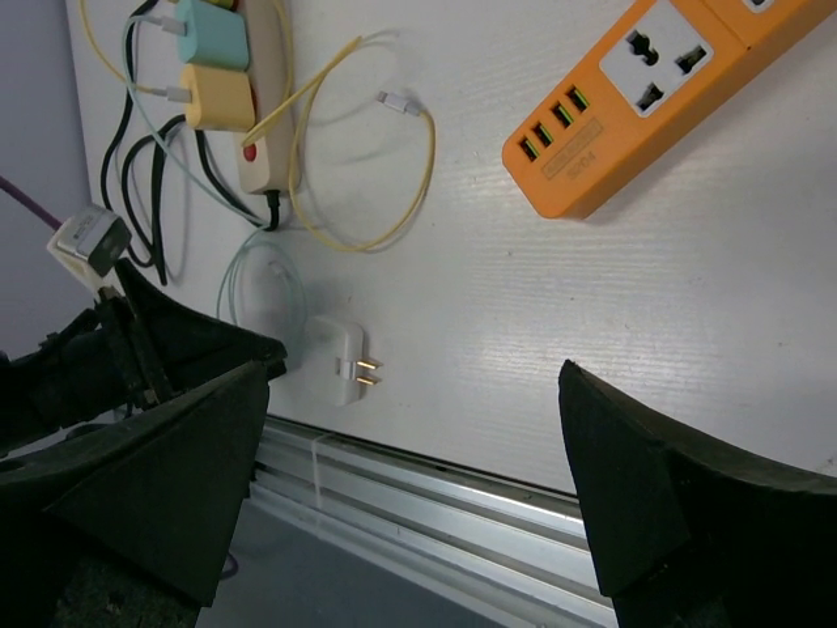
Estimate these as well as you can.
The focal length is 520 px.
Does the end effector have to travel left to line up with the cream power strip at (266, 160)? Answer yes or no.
Yes.

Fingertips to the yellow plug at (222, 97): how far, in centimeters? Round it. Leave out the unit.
32

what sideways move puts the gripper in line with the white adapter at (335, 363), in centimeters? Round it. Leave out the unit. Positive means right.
-7

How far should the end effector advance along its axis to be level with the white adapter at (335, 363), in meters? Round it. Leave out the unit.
0.14

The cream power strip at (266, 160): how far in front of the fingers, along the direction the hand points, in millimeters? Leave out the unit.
258

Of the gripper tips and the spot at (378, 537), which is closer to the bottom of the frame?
The spot at (378, 537).

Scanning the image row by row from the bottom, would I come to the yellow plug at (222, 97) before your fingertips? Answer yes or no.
No.

